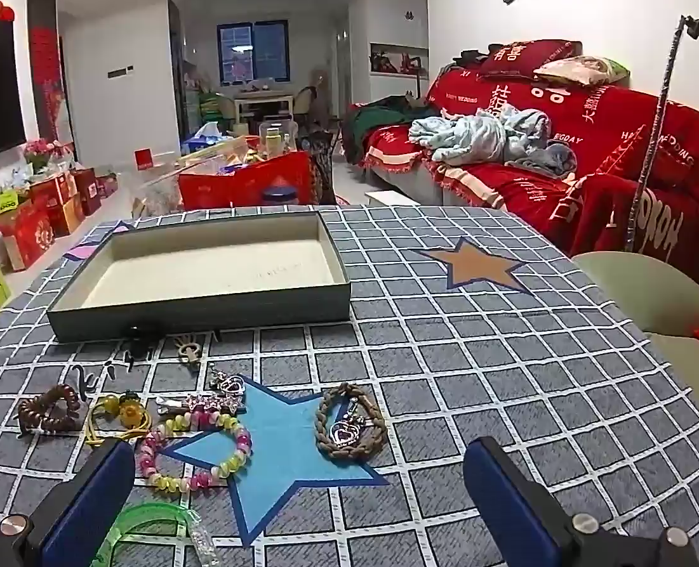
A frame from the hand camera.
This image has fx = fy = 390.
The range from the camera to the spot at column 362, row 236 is 21 inches.
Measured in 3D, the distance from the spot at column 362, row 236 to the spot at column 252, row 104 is 236 inches.
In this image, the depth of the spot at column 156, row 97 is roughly 158 inches.
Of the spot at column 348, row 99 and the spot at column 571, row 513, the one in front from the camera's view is the spot at column 571, row 513.
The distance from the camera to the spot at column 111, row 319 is 12 inches.
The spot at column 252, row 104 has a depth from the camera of 221 inches.
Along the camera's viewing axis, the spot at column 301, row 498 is 8 inches out.
